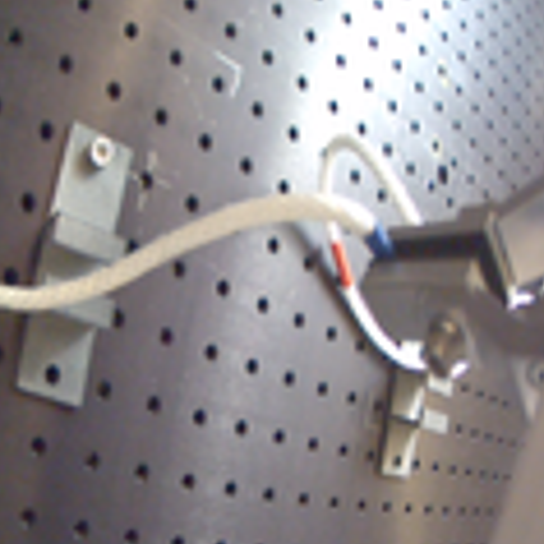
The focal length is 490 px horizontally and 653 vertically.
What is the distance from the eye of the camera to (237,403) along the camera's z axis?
23.8 cm

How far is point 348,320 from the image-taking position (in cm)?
28.1

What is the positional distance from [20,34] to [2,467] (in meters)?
0.14

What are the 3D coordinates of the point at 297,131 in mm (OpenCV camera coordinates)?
(14, -59, 265)

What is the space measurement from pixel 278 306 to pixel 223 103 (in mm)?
83

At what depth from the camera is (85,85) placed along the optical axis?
0.642 ft

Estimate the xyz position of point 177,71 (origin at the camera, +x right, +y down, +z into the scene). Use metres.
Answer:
(-0.045, -0.072, 0.221)

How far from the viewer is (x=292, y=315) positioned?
0.848 ft

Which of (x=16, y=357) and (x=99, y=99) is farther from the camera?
(x=99, y=99)

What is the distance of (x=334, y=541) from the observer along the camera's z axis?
27.4cm

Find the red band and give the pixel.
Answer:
[343,265]

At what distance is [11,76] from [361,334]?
0.22 metres

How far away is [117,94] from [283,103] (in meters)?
0.09

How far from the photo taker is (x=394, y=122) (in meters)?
0.31

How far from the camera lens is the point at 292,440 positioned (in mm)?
257

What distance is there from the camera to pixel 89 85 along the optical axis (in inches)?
7.76

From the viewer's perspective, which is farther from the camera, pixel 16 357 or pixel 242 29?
pixel 242 29

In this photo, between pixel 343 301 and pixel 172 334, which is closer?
pixel 172 334
